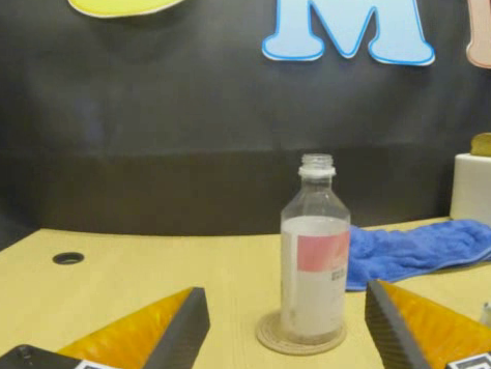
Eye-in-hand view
check: width of the bottle < 4 centimetres? True or false?
False

Compare the depth of the blue towel and the round coaster; which is closer to the camera?
In this photo, of the blue towel and the round coaster, the one closer to the camera is the round coaster.

how far is it the round coaster @ [269, 324] to the blue towel @ [394, 255]
(Unit: centimetres)
distance from the round coaster @ [269, 324] to the blue towel @ [394, 255] is roughly 24.7 centimetres

